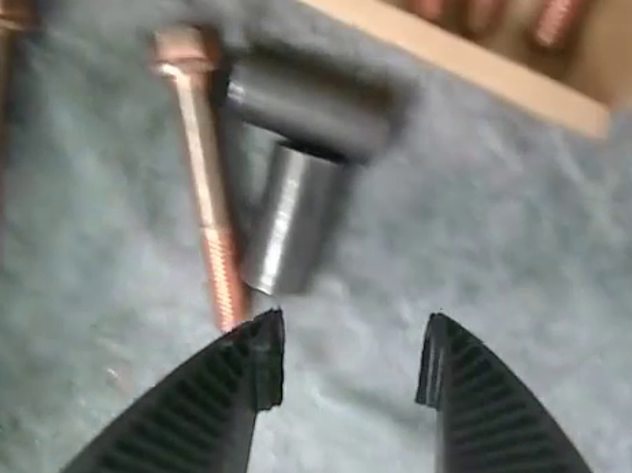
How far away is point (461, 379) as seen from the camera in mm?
112

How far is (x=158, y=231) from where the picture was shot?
15.6 cm

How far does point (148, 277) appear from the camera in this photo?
0.158 m

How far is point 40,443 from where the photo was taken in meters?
0.170

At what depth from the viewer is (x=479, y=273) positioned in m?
0.153

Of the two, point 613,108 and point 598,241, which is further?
point 598,241

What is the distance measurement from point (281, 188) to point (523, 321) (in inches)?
2.75

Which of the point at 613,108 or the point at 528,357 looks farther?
the point at 528,357

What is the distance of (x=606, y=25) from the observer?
0.398 ft

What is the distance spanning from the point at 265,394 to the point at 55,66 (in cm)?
9.5

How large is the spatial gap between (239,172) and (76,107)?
0.041 meters

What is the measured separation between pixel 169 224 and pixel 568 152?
0.098m

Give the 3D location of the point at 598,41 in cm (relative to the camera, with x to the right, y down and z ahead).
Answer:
(5.7, -3.9, 12.2)

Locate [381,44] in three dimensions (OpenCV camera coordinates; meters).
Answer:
(0.015, -0.045, 0.143)

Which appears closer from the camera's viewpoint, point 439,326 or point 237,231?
point 439,326

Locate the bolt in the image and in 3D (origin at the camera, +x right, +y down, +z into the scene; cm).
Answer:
(204, 170), at (-2.6, -1.5, 14.4)

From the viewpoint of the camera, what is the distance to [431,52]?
10.5 centimetres

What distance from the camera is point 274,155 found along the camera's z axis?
140mm
